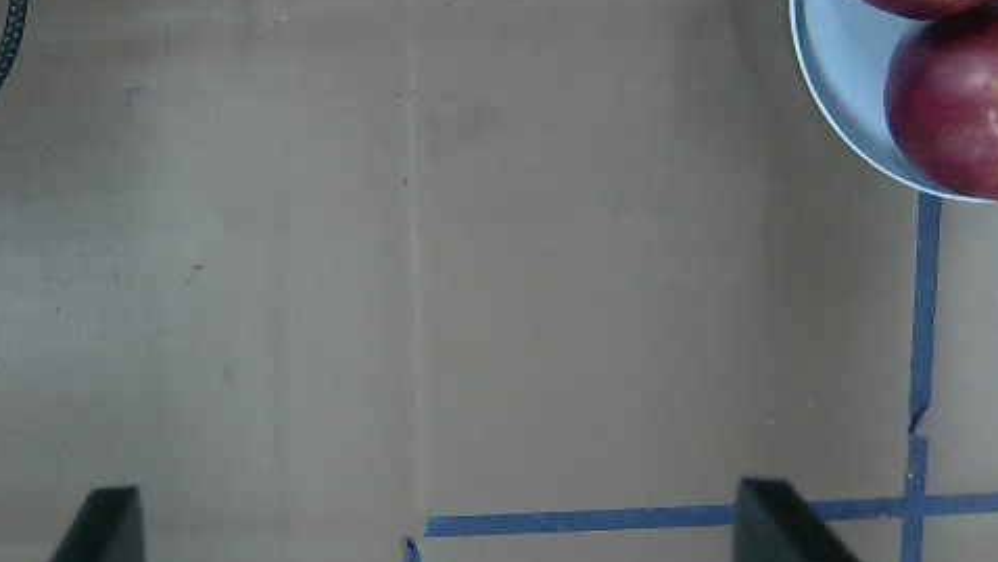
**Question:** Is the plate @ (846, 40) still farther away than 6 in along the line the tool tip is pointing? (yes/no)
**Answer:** yes

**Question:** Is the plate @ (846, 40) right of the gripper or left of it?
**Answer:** right

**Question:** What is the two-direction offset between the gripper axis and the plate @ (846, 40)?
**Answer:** right by 7.6 in and up by 3.3 in

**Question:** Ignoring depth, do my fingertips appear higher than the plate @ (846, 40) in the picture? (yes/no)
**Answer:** no

